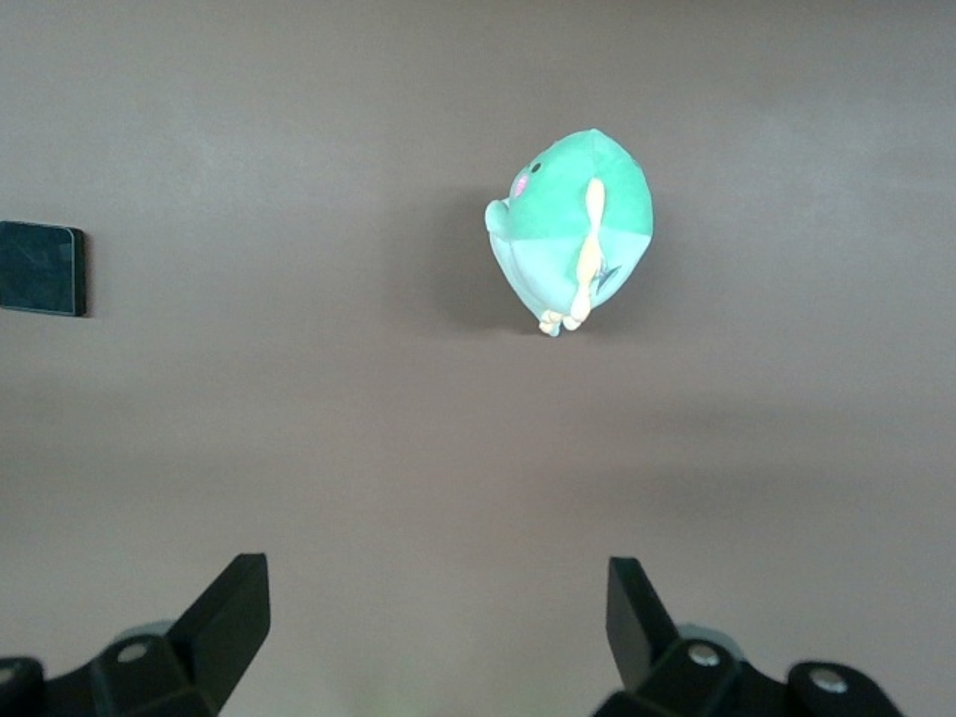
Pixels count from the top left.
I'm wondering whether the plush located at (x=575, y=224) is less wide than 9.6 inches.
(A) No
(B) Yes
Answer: B
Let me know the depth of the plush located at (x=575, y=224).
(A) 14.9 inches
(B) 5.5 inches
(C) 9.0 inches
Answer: A
